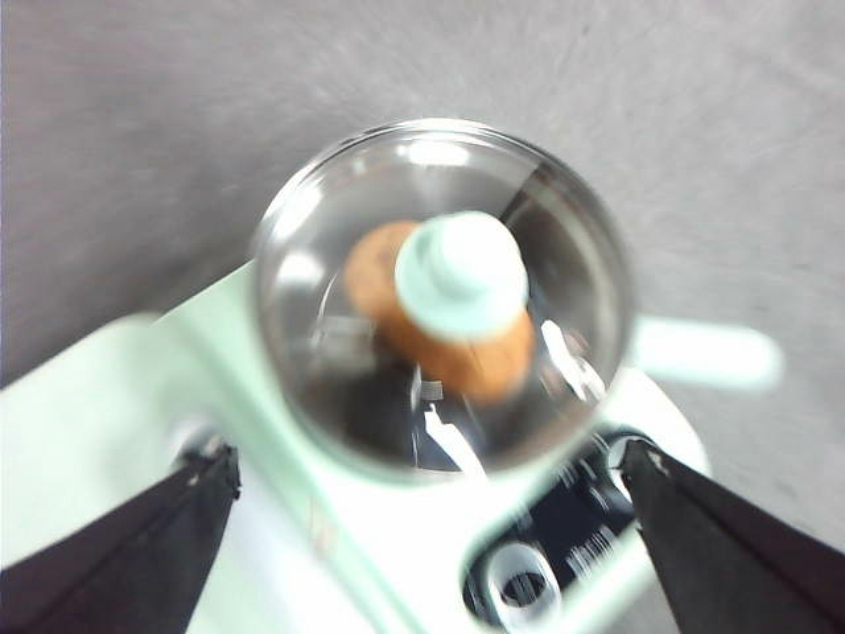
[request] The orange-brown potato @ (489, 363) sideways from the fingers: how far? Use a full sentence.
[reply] The arm's lateral step to align the jaws with the orange-brown potato @ (489, 363) is 22 millimetres to the right.
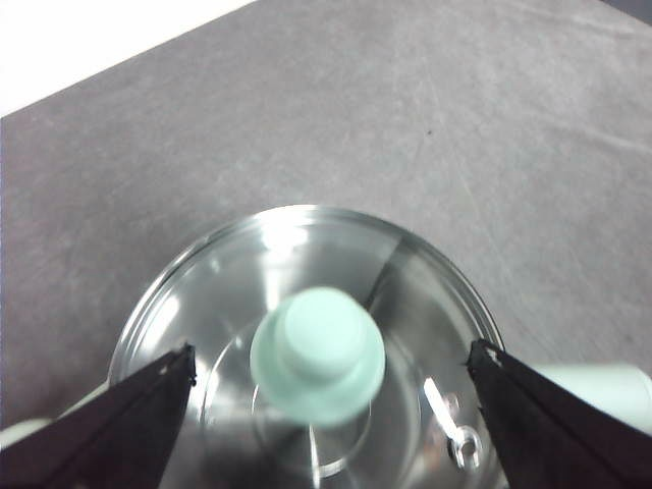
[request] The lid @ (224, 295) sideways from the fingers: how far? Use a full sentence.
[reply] The arm's lateral step to align the jaws with the lid @ (224, 295) is 52 millimetres to the left.
